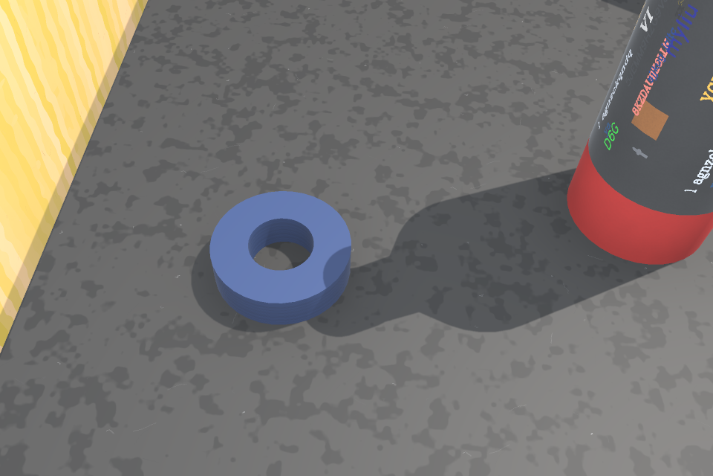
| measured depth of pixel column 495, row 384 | 311 millimeters |
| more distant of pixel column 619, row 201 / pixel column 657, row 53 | Pixel column 619, row 201 |
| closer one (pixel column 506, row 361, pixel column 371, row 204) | Pixel column 506, row 361 |
